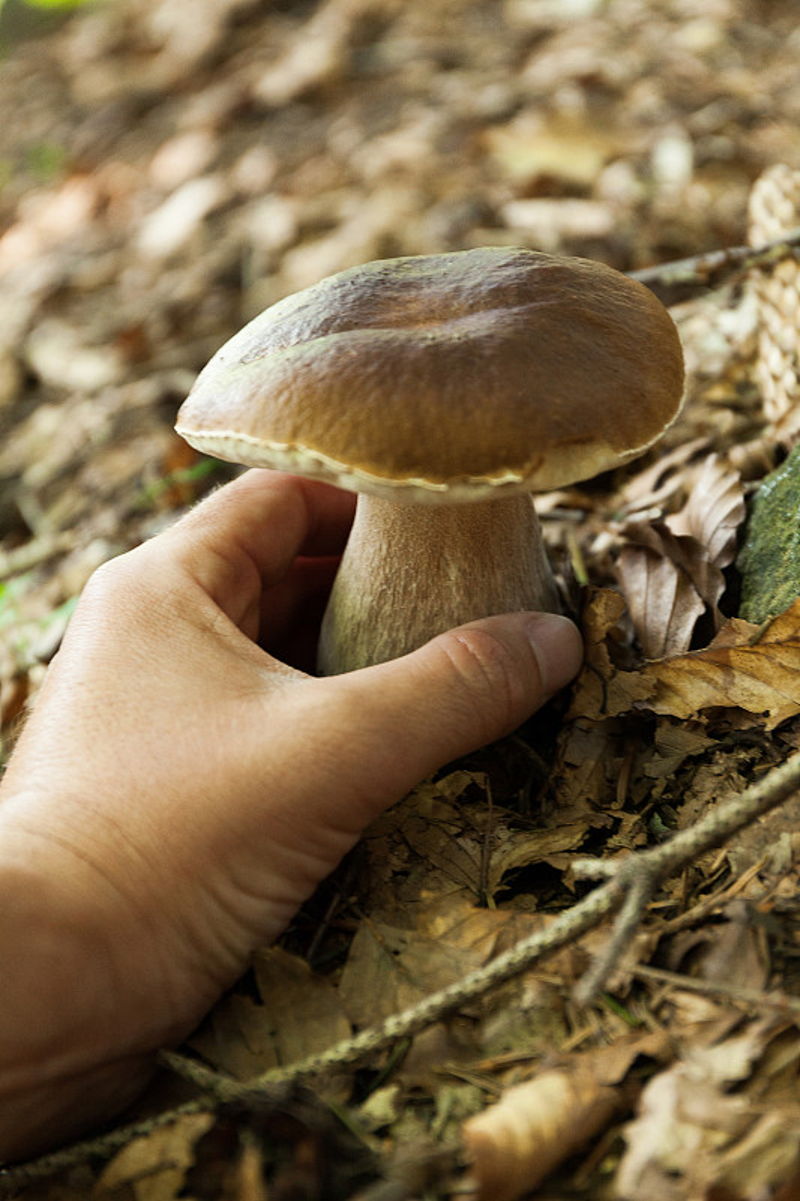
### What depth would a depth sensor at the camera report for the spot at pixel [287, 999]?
30.9 centimeters

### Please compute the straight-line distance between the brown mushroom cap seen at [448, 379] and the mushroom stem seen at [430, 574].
7.8 centimeters

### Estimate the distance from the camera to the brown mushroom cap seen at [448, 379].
29.7 centimeters

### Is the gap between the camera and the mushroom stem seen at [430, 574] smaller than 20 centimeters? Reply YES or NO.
NO

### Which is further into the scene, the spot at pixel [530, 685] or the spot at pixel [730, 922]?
The spot at pixel [530, 685]

